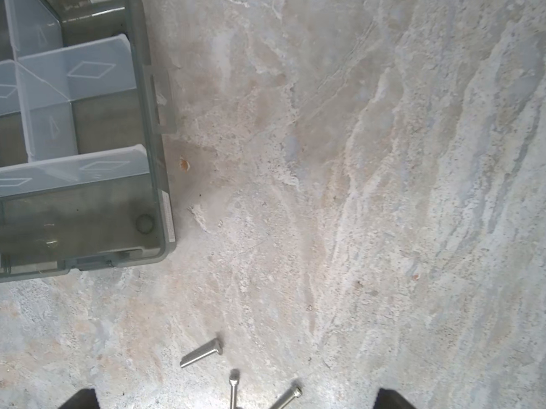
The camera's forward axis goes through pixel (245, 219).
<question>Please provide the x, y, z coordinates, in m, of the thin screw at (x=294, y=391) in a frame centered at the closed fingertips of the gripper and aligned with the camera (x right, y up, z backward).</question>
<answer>0.048, -0.058, -0.127</answer>
